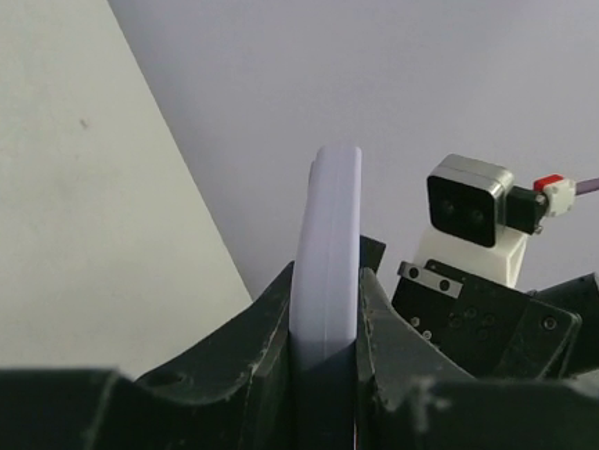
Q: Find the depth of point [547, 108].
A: 29.8 inches
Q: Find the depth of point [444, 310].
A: 11.5 inches
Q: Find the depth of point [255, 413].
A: 2.7 inches
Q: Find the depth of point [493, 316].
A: 10.6 inches
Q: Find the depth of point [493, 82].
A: 30.0 inches
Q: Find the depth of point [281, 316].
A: 4.1 inches
